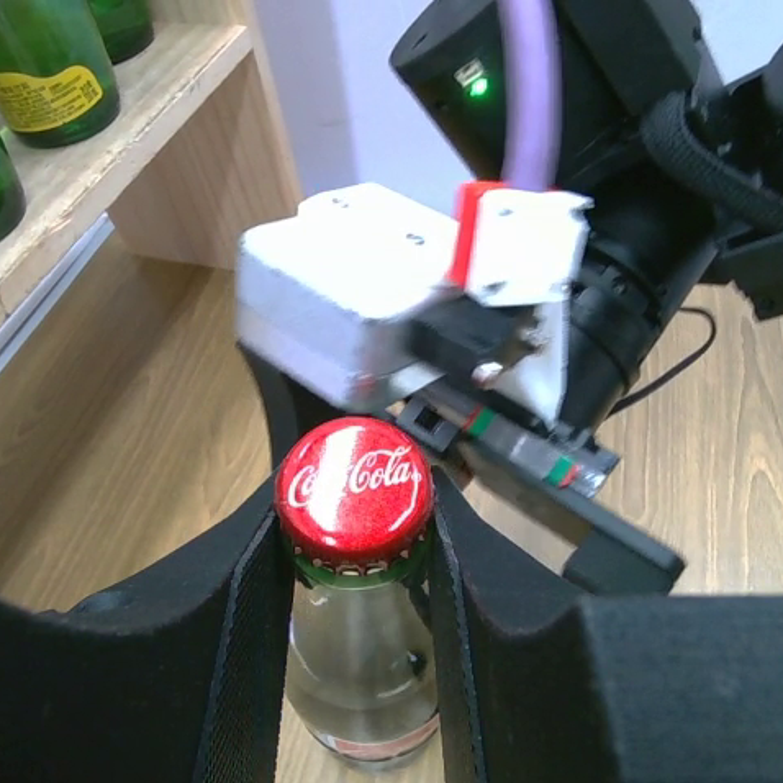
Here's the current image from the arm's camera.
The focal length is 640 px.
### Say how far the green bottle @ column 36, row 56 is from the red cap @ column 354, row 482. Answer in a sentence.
From the green bottle @ column 36, row 56 to the red cap @ column 354, row 482 it is 29.4 cm.

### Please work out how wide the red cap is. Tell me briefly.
The red cap has a width of 2.7 cm.

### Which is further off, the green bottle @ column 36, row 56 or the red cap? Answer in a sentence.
Of the green bottle @ column 36, row 56 and the red cap, the one sitting further away is the green bottle.

